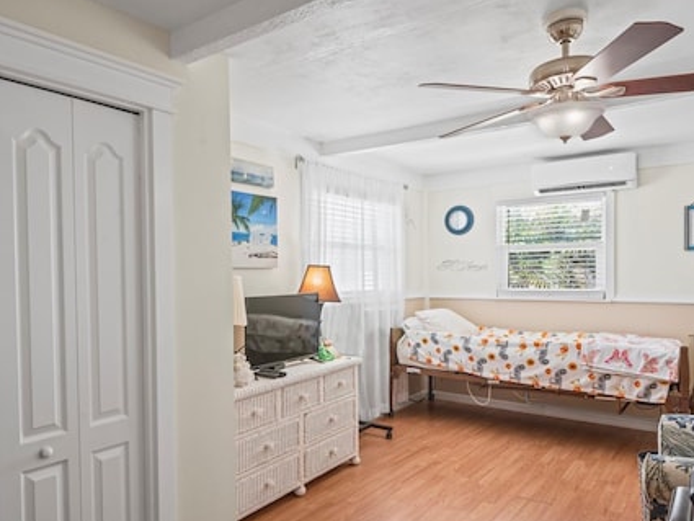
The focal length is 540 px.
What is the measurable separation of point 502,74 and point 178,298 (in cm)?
206

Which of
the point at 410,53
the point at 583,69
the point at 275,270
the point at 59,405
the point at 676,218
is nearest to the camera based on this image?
the point at 59,405

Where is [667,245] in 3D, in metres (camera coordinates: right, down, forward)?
(2.68, -0.12, 4.95)

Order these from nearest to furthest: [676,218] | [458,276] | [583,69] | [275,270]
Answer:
[583,69]
[275,270]
[676,218]
[458,276]

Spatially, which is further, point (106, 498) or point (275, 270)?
point (275, 270)

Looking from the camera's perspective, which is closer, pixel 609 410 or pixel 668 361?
pixel 668 361

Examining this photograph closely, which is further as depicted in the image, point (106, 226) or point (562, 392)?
point (562, 392)

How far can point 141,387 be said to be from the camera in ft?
6.95

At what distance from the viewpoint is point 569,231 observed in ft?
17.7

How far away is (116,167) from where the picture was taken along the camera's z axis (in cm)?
204

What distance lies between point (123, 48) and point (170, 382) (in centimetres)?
134

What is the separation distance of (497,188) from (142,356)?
4391mm

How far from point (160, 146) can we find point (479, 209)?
4.20 metres

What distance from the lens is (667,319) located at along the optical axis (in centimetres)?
492

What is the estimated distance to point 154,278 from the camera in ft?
6.92

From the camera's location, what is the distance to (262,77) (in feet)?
9.73

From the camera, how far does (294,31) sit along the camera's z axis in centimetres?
242

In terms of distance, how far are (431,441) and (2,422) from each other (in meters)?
3.34

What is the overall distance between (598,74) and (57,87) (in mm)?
2037

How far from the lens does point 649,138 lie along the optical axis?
4653mm

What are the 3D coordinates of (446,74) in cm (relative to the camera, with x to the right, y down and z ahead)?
(51, -98, 299)

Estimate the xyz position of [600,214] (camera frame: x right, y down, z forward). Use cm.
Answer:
(227, -41, 524)

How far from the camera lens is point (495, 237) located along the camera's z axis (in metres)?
5.69
